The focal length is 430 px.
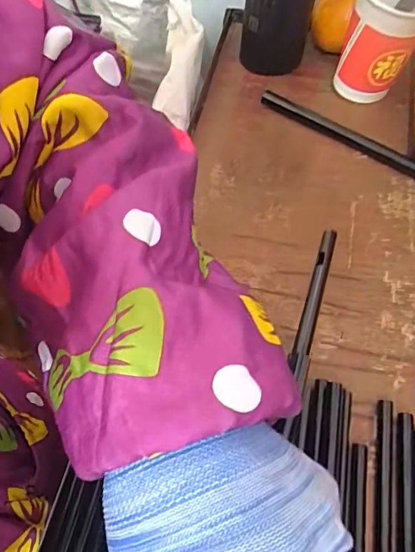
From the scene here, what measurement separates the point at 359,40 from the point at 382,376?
0.988ft

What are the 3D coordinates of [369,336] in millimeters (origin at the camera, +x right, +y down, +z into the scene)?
(114, 45, 321)

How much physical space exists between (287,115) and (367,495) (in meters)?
0.34

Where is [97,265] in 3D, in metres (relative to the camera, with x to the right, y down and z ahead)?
(-0.041, -0.003, 0.157)

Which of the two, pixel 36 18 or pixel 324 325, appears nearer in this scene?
pixel 36 18

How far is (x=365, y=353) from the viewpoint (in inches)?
12.32

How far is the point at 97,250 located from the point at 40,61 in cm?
10.4

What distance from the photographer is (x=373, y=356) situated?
0.31m

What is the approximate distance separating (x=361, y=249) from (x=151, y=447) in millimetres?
290

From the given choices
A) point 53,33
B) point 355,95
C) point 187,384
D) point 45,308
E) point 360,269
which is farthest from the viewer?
point 355,95

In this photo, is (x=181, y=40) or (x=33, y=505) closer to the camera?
(x=33, y=505)

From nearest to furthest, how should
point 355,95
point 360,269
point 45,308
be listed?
1. point 45,308
2. point 360,269
3. point 355,95

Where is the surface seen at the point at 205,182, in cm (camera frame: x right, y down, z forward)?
(-0.3, -8.1, 40.1)

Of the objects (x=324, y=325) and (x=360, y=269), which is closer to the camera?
(x=324, y=325)

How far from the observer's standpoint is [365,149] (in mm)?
423

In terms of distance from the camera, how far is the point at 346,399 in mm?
281

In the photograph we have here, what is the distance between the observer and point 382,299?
0.34 meters

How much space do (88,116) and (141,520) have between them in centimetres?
16.5

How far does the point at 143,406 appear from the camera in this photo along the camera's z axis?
0.430 feet

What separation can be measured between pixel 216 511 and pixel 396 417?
205mm

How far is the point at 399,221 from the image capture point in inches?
15.13

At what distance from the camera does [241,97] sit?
467 millimetres

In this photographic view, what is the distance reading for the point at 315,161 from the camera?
1.360 ft
